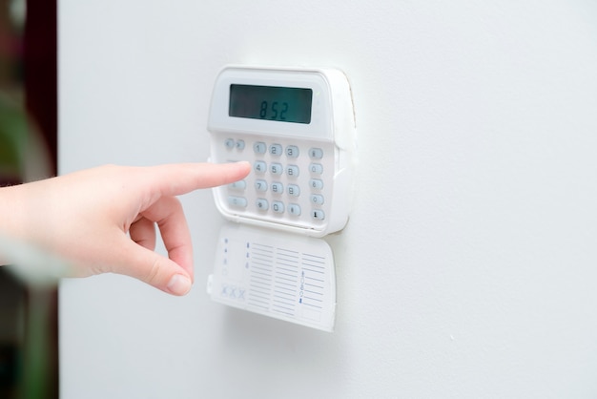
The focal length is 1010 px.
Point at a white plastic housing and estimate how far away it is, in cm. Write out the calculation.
Pixel: (286, 136)
Opposite edges: (269, 68), (305, 234)
Span in the image = √((305 - 269)² + (234 - 68)²) = 170 px
True span ≈ 12.5 cm
Depth = focal length · true span / span in the image = 1010 · 12.5 / 170 = 74.3 cm
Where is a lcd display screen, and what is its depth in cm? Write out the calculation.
Pixel: (271, 103)
Opposite edges: (230, 99), (310, 106)
Span in the image = √((310 - 230)² + (106 - 99)²) = 80 px
True span ≈ 5.9 cm
Depth = focal length · true span / span in the image = 1010 · 5.9 / 80 = 74.5 cm
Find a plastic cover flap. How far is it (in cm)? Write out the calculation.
Pixel: (275, 275)
Opposite edges: (216, 253), (335, 297)
Span in the image = √((335 - 216)² + (297 - 253)²) = 127 px
True span ≈ 9.7 cm
Depth = focal length · true span / span in the image = 1010 · 9.7 / 127 = 77.1 cm
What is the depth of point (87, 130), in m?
0.930
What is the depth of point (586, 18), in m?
0.636
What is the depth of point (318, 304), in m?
0.746
